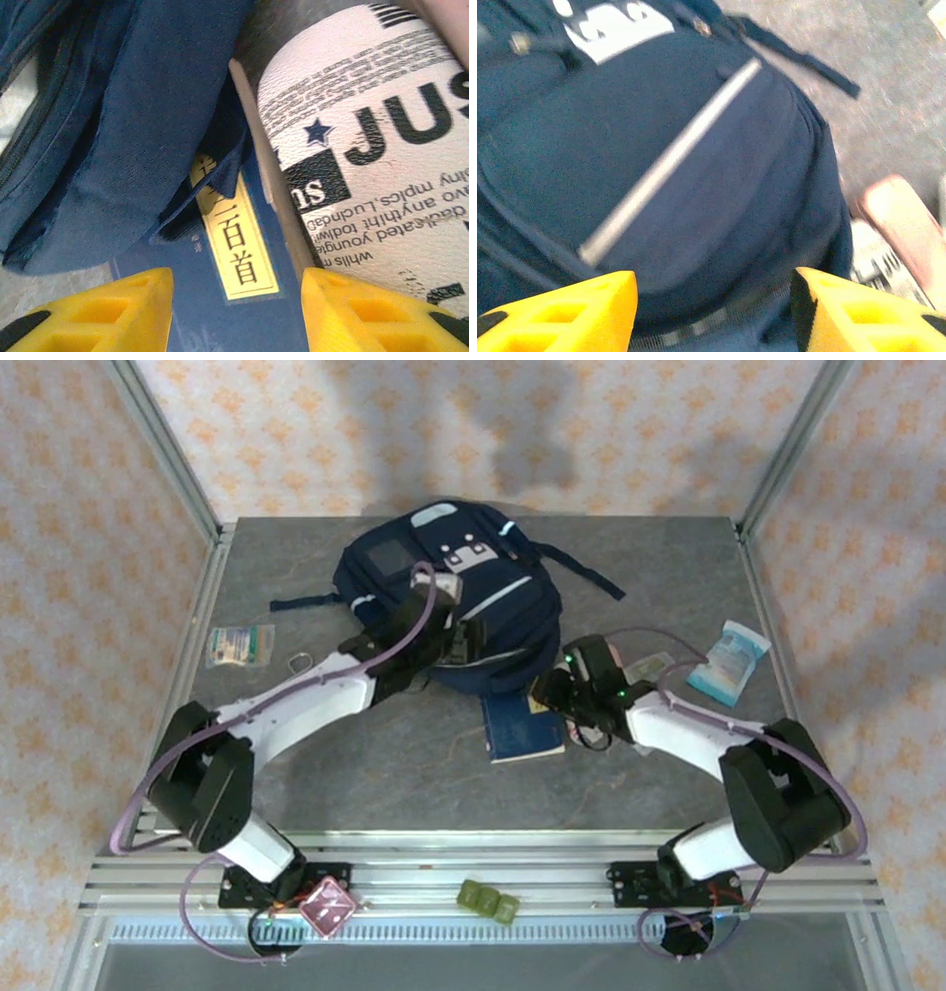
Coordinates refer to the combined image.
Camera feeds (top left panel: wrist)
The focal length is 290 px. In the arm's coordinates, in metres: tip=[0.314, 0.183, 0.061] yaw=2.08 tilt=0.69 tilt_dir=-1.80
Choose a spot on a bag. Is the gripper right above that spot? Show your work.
Bag: at (147, 110)
Spot straight below the gripper: (278, 256)
Error right in the image ≈ -0.025 m
Error up in the image ≈ 0.056 m
Image right, in the arm's axes = (cos(yaw), sin(yaw)) = (cos(2.08), sin(2.08)) = (-0.487, 0.873)
Image up, in the arm's axes = (-sin(yaw), cos(yaw)) = (-0.873, -0.487)
Move = error right × image right + error up × image up = -0.025 × (-0.487, 0.873) + 0.056 × (-0.873, -0.487) = (-0.037, -0.049) m
Target = tip + move = (0.314, 0.183) + (-0.037, -0.049) = (0.277, 0.134) m
Distance to move = √((-0.037)² + (-0.049)²) = 0.061 m
Lined up (within 0.02 m)? 0.061 ≥ 0.02, so no
